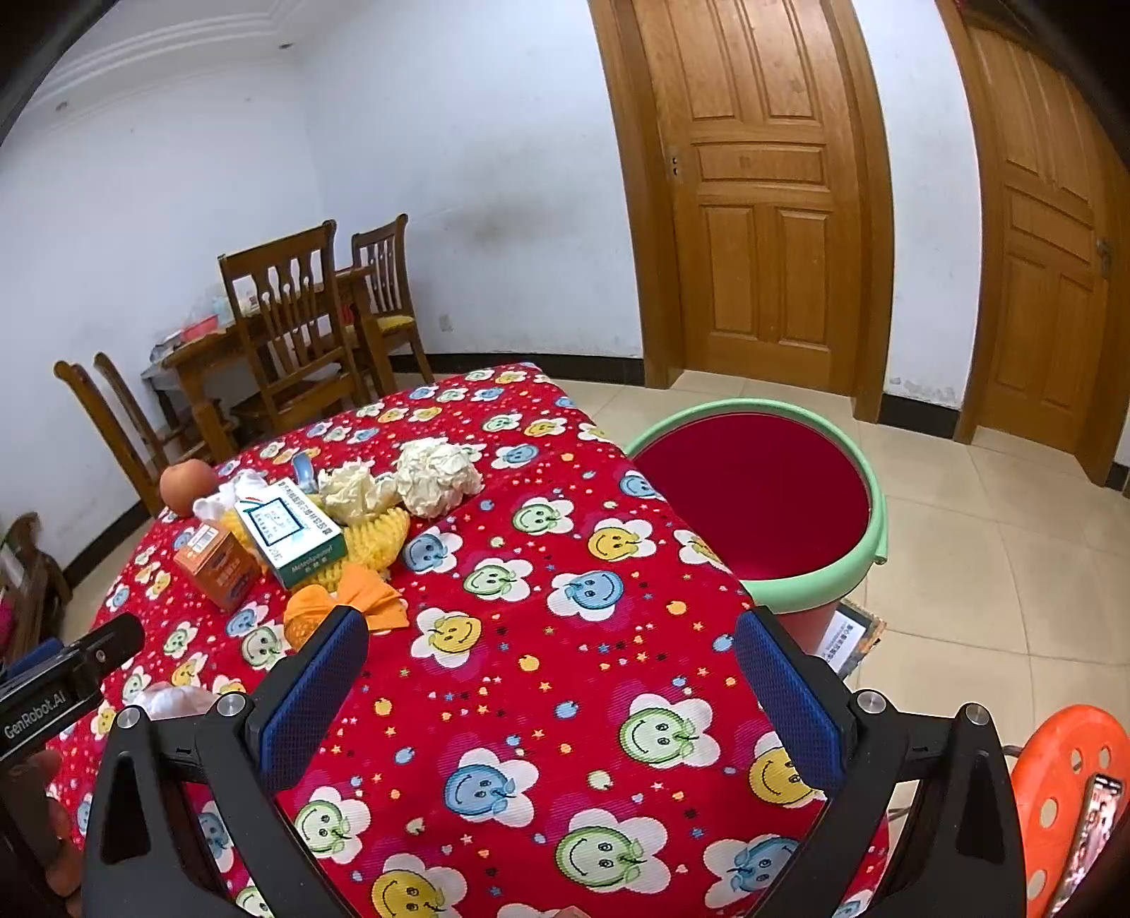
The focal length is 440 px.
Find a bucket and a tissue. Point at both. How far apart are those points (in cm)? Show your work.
Bucket: at (770, 482), depth ≈ 42.8 cm
Tissue: at (437, 473), depth ≈ 27.9 cm
Offset in the image plane ≈ 30.8 cm
Depth offset = 42.8 - 27.9 = 14.9 cm
Distance = √(offset in the image plane² + depth offset²) = √(30.8² + 14.9²) = 34.2 cm
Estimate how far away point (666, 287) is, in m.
1.583
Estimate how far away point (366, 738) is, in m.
0.160
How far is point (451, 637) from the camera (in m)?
0.205
